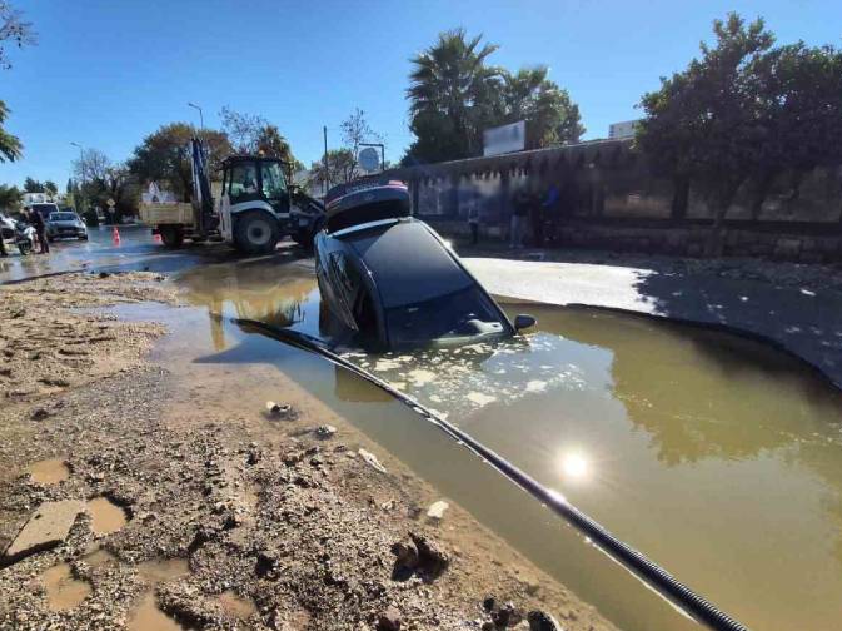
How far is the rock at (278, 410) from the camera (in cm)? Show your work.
Endpoints: (264, 410), (296, 413)
True size ≈ 26.7 cm
Size in the image = √((296 - 264)² + (413 - 410)²) = 32 px
Focal length ≈ 490 px
Depth = focal length × true size / size in the image = 490 × 26.7 / 32 = 408.8 cm
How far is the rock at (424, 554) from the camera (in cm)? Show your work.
Endpoints: (393, 563), (450, 563)
True size ≈ 25.7 cm
Size in the image = 450 - 393 = 57 px
Depth = focal length × true size / size in the image = 490 × 25.7 / 57 = 220.9 cm
